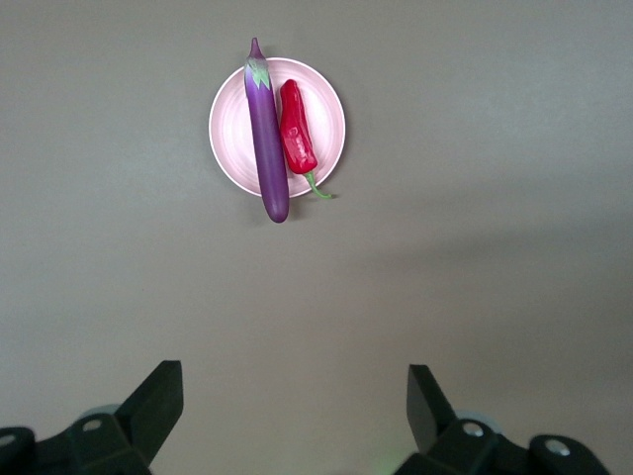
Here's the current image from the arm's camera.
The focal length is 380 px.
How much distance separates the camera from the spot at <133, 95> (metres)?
0.57 metres.
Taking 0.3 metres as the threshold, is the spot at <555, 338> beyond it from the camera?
Yes.
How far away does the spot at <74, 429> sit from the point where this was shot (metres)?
0.10 metres.
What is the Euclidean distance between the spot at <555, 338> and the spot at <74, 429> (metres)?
0.70 metres.
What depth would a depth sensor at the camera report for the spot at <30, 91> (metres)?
0.57 metres.
